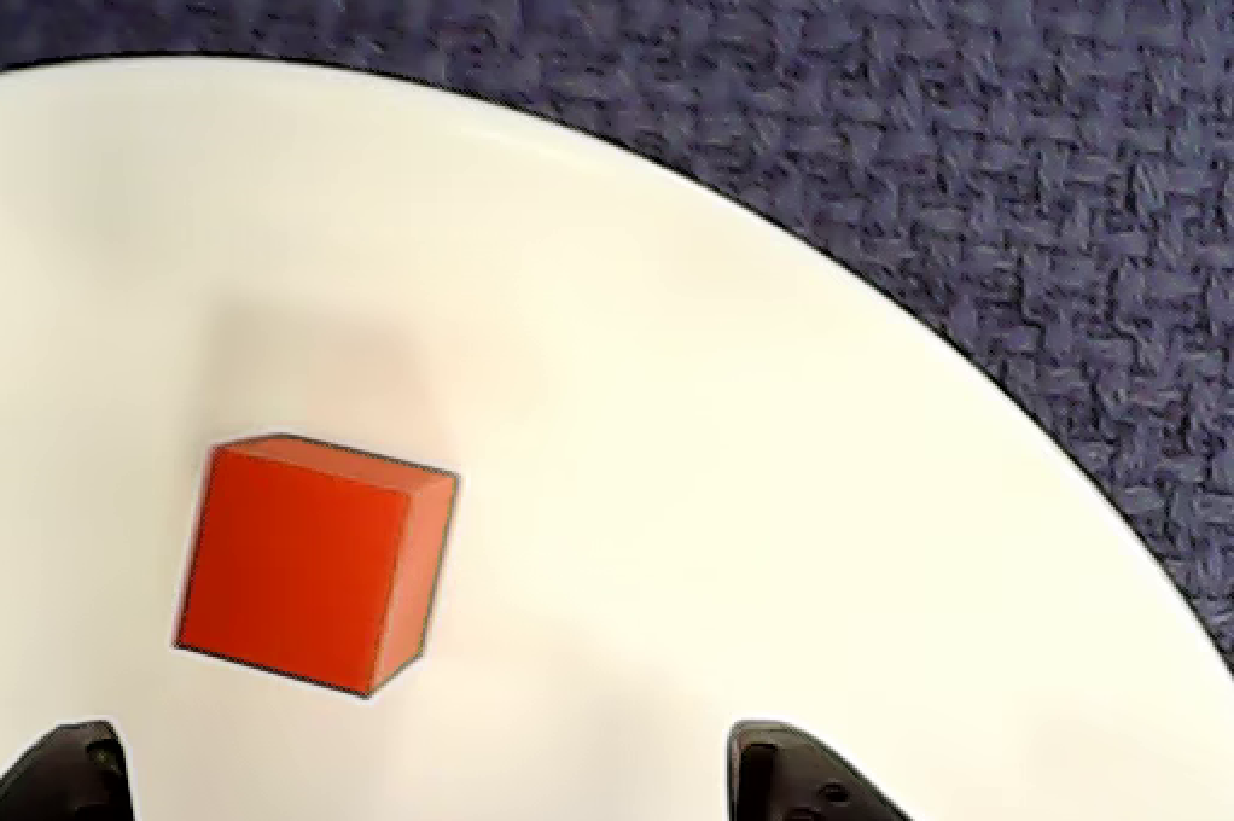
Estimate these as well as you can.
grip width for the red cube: 0.025m.
